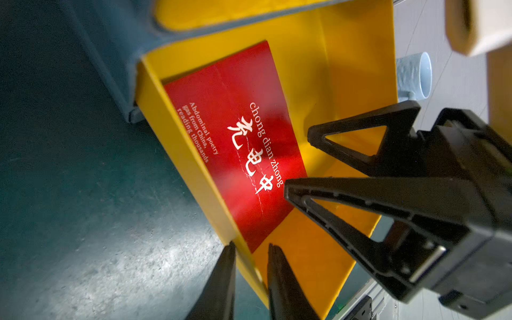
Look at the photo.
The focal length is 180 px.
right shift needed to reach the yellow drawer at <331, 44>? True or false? true
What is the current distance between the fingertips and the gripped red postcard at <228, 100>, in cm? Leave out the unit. 9.5
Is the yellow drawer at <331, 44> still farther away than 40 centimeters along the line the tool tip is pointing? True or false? false
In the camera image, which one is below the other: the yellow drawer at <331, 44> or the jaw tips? the jaw tips
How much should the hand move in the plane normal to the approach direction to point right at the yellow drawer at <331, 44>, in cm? right 8.1; up 10.1
